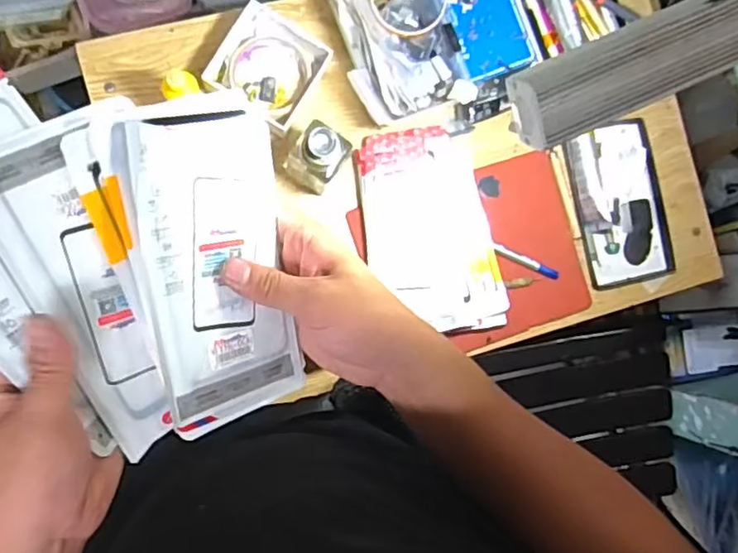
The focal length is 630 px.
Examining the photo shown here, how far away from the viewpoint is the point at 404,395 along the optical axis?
0.400m

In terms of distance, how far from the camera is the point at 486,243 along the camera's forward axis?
2.310ft

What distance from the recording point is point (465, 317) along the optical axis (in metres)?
0.692

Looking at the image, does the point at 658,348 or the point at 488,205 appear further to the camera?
the point at 658,348

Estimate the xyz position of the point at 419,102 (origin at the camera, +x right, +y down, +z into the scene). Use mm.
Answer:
(57, -196, 704)

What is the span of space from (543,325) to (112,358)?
0.514m

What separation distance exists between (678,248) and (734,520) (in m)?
0.622

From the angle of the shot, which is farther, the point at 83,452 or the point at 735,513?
the point at 735,513

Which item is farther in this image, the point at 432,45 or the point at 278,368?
the point at 432,45

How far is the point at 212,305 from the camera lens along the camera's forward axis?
0.381 meters

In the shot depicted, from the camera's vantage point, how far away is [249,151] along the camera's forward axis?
0.379 metres

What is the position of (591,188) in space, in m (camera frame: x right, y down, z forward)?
(0.254, -0.101, 0.716)

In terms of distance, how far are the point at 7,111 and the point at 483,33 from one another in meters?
0.536

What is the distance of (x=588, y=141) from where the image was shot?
0.711m

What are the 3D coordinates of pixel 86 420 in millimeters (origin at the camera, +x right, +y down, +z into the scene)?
(-161, 82, 356)

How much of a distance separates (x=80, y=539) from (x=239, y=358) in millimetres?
131

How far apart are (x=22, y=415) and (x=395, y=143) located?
19.04 inches

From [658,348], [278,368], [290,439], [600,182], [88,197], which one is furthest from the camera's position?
[658,348]

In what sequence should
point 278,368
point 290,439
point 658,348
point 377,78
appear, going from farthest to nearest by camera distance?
point 658,348 > point 377,78 > point 290,439 > point 278,368

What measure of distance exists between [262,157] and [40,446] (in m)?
0.202

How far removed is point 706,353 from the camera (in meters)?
1.088

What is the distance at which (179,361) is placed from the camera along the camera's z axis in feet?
1.225

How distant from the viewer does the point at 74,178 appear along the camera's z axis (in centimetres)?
32.9
